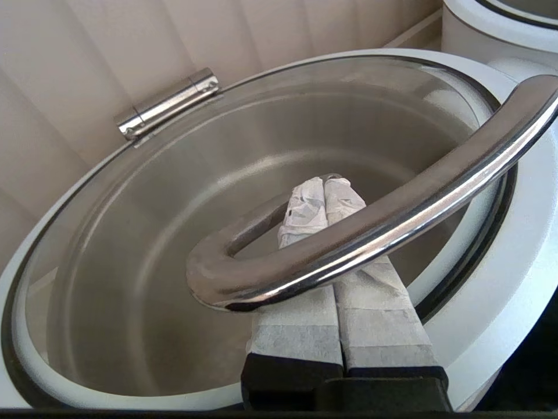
The point at (113, 96) is how far from the camera? -> Approx. 39.5 cm
Okay, the point at (22, 56) versus the point at (231, 75): which one's closer to the camera? -> The point at (22, 56)
32 cm: is the point at (253, 19) farther than that from the camera? Return a boolean. -> True
What distance separates the point at (194, 120) from the camera? -> Approx. 37.7 cm
